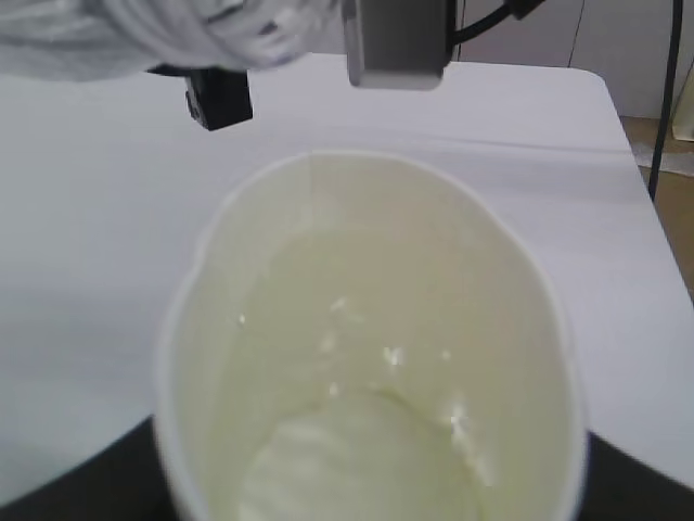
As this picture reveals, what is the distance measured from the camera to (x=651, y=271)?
0.965 feet

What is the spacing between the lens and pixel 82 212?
1.121ft

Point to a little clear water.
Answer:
(358, 457)

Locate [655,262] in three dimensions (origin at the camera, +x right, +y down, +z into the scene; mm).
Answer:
(172, 11, 301)

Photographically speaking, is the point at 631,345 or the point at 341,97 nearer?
the point at 631,345

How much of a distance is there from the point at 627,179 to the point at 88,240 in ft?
1.159

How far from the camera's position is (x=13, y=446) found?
21.3 centimetres

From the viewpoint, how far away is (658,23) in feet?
5.354

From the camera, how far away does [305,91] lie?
0.494 metres

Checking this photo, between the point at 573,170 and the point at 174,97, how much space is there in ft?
1.131

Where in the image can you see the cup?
(369, 347)

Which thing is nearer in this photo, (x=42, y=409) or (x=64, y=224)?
(x=42, y=409)

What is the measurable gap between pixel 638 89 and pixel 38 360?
6.421 ft

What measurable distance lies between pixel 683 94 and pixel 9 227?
1.946 meters

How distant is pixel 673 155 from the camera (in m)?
1.691

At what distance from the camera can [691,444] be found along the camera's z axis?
21.2 centimetres

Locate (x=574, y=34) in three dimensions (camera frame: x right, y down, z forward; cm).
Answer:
(71.4, -65.5, 169.2)

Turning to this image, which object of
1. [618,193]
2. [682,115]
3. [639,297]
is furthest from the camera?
[682,115]

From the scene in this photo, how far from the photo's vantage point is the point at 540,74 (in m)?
0.526
